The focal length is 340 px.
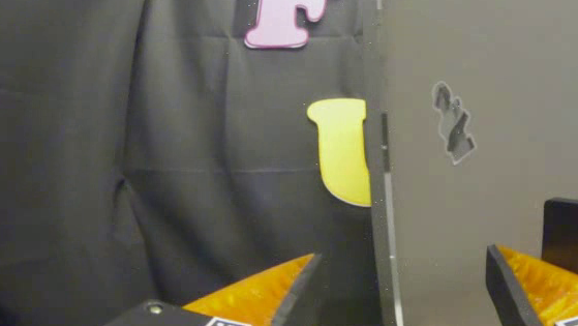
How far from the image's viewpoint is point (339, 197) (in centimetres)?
78.8

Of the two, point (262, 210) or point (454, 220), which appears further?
point (262, 210)

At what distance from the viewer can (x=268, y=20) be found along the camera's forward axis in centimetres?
81.5

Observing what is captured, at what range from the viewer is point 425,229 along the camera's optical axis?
0.252 m

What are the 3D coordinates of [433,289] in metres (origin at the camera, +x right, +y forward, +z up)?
(0.111, 0.249, -0.130)

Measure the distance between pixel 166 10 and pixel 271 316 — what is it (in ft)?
3.099

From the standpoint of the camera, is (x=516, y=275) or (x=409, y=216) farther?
(x=409, y=216)

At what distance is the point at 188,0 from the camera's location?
0.815 m

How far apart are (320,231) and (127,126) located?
0.566 metres

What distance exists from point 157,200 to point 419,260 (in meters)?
0.700

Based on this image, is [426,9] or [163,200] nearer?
[426,9]

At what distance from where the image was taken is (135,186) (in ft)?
2.626

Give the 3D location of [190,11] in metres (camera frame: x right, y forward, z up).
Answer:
(-0.305, 0.815, 0.443)

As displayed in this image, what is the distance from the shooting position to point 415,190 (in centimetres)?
26.2

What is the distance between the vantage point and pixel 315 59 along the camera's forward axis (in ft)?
2.660

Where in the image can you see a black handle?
(577, 234)

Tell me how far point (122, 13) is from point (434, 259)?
3.033 ft

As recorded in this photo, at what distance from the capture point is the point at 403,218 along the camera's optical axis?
0.934 ft
